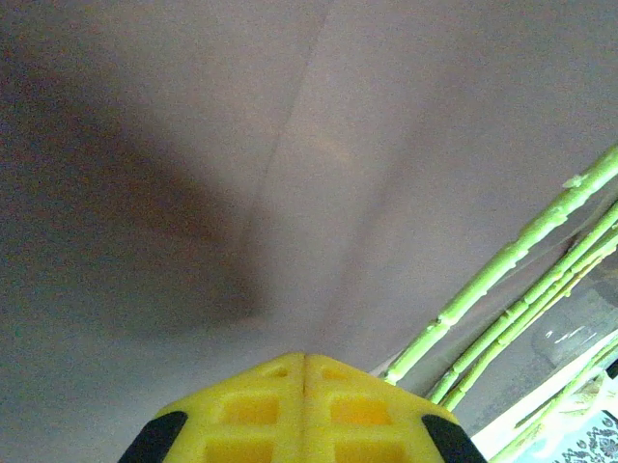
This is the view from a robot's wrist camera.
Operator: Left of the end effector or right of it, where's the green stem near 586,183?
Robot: Going by the photo, right.
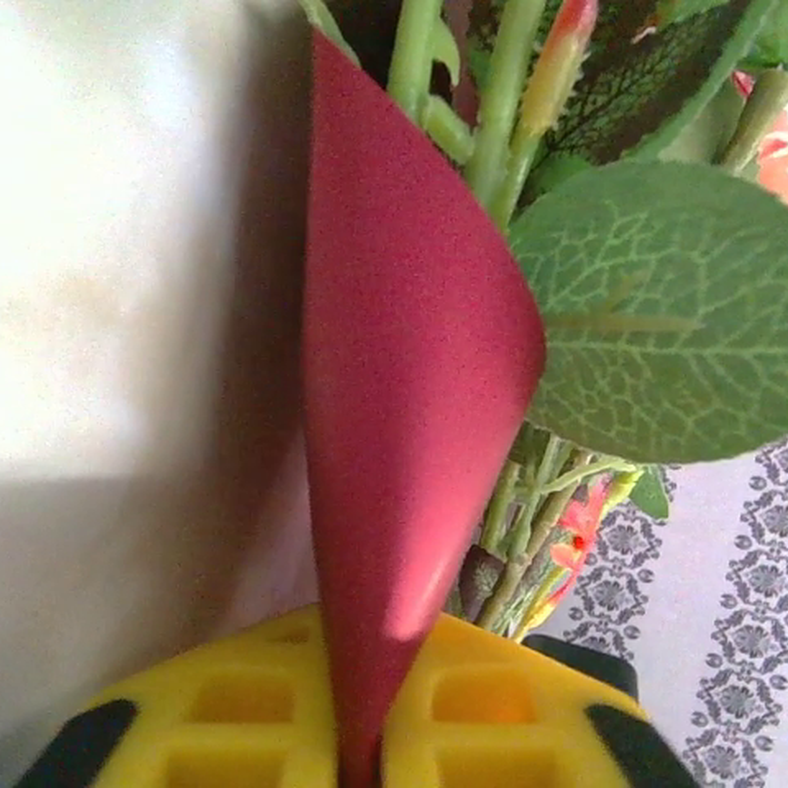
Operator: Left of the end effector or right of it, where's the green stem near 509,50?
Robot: Going by the photo, right.
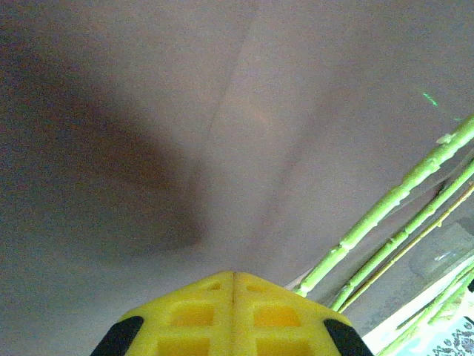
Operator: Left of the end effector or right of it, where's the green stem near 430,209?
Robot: Going by the photo, right.
